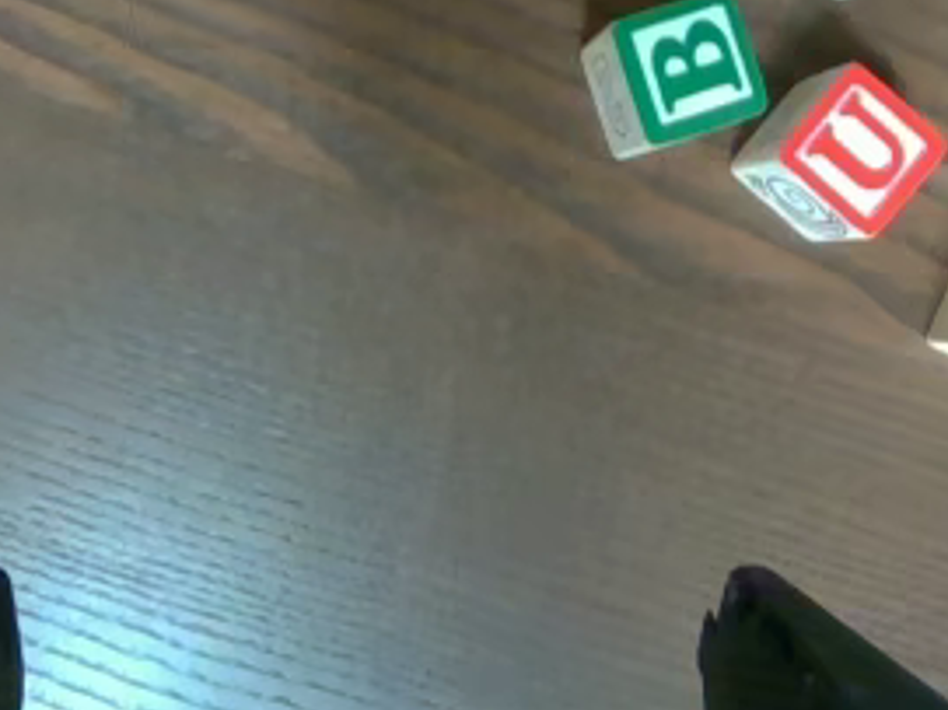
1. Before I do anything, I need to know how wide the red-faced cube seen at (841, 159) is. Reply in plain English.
Close to 3.6 centimeters.
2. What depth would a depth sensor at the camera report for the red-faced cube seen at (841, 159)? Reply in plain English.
Its depth is about 25.9 centimeters.
